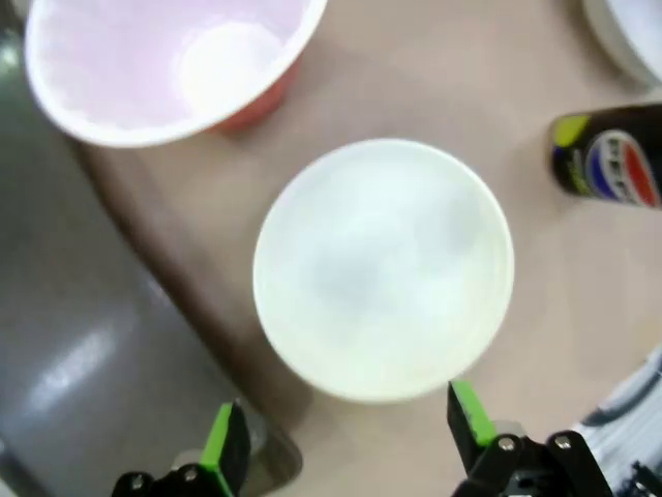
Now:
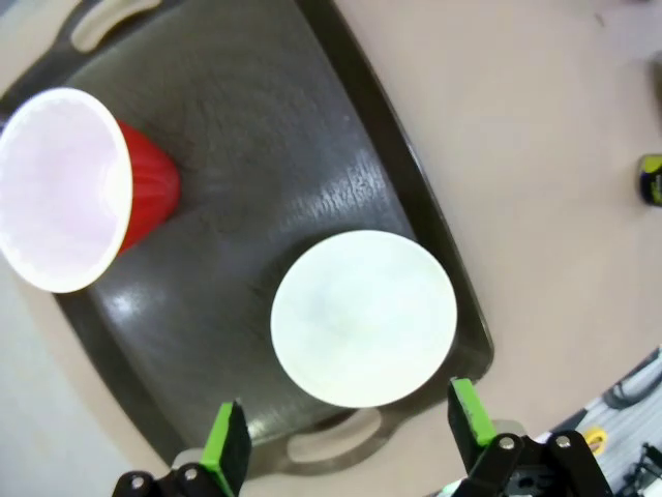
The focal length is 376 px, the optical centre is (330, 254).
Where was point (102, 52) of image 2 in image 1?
out of view
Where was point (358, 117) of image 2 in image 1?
[80, 176]
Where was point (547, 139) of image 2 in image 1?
[351, 132]
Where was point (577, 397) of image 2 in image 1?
hidden
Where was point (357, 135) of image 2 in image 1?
[82, 198]
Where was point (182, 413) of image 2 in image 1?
[45, 477]
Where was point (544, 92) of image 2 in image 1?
[339, 61]
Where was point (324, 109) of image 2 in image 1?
[51, 176]
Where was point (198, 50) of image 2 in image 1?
out of view
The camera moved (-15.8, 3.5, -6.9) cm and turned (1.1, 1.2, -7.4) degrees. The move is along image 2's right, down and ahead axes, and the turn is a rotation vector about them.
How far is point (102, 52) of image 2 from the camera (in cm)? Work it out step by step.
Same point in image 1: out of view, so can't triangulate
Depth by eye ~ 22.5 cm
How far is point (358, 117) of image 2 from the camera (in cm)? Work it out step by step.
Same point in image 1: (80, 176)
Lens distortion: too large to triangulate
Depth by eye ~ 24.4 cm
